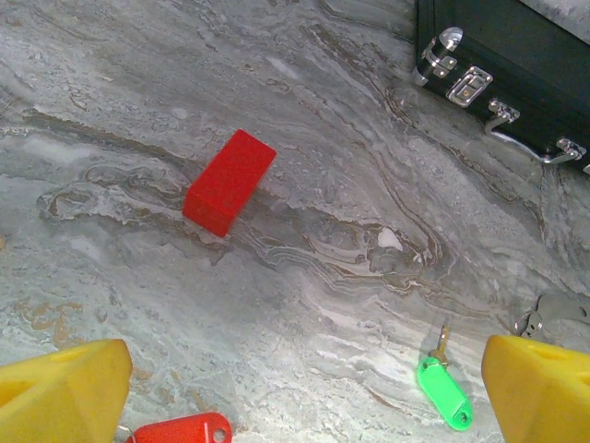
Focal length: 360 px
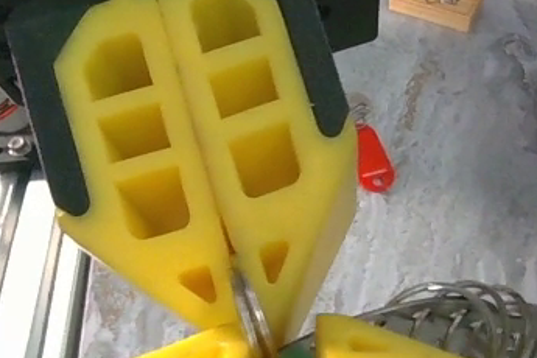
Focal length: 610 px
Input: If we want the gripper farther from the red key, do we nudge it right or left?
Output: left
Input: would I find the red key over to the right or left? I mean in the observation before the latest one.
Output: left
